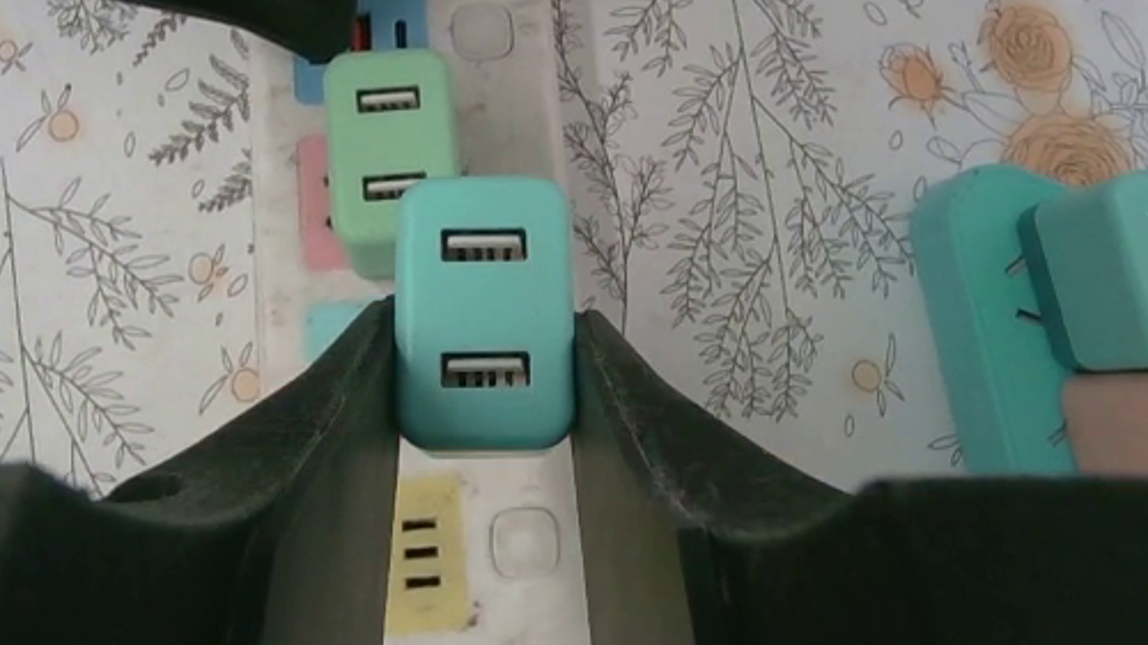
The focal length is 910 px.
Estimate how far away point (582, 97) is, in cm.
26.2
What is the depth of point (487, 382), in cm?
12.6
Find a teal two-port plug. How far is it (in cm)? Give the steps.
Location: (483, 315)
Edges: (484, 177), (484, 453)
Apparent size = 453 − 177 = 276 px
True size ≈ 3.9 cm
Depth = focal length × true size ÷ apparent size = 910 × 3.9 ÷ 276 = 12.9 cm
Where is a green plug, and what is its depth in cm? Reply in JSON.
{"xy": [384, 159], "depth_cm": 17.7}
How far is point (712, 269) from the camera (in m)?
0.254
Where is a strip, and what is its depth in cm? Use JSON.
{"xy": [529, 549], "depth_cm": 20.7}
